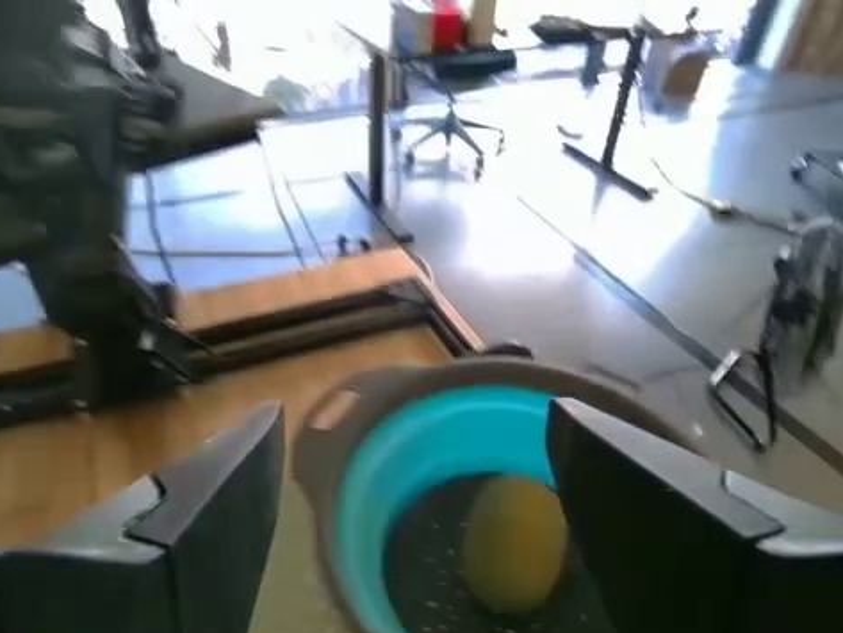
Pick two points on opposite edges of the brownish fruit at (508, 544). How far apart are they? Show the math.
Real size: about 5.3 cm
Opposite edges: (466, 537), (564, 554)
Size in the image = sqrt((564 - 466)^2 + (554 - 537)^2) = 99 px
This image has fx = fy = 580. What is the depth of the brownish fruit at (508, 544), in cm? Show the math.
Depth = focal length * real size / size in the image = 580 * 5.3 / 99 = 31.1 cm
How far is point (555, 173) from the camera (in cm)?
314.8
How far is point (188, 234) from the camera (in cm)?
257.2
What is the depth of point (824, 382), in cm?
185.3
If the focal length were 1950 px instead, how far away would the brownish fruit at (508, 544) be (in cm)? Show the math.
Depth = focal length * real size / size in the image = 1950 * 5.3 / 99 = 104.4 cm
